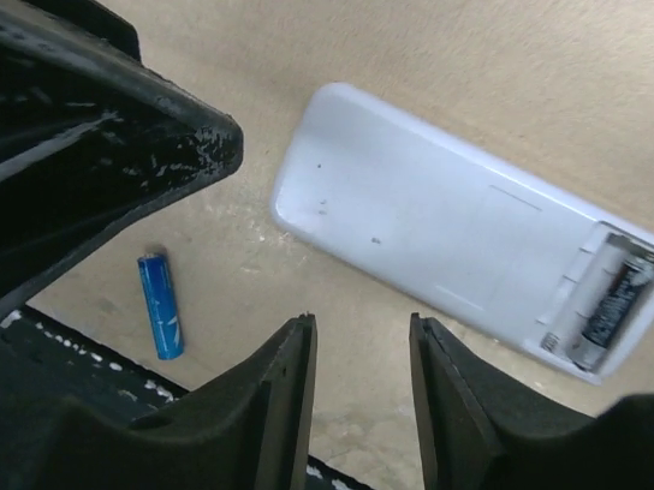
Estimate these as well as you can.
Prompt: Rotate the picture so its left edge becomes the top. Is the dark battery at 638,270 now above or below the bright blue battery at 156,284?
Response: below

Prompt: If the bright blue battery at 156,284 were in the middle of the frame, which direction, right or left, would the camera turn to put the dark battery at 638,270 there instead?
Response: right

